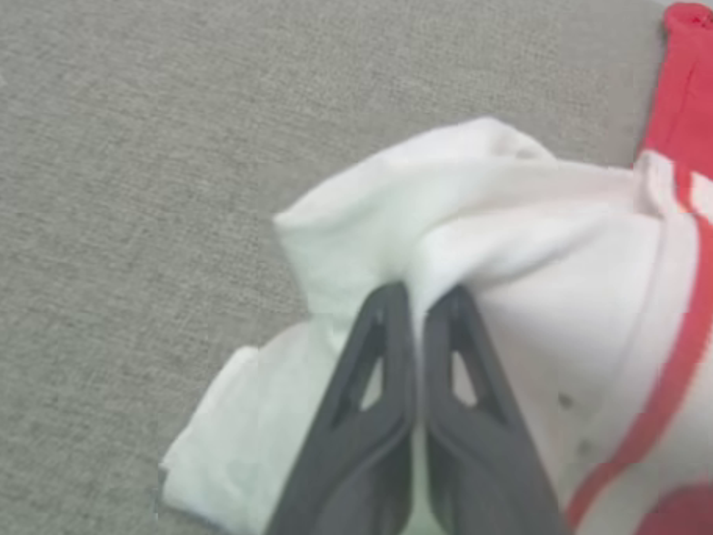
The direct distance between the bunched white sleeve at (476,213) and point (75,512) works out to 10.1 cm.
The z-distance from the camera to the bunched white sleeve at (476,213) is 10.4 cm.
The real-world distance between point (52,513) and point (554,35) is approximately 26.7 cm.
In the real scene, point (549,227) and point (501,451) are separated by 3.9 cm, point to point.
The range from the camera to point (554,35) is 32.5 cm.
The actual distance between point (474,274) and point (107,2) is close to 21.8 cm.
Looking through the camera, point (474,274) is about 10.1 cm away.
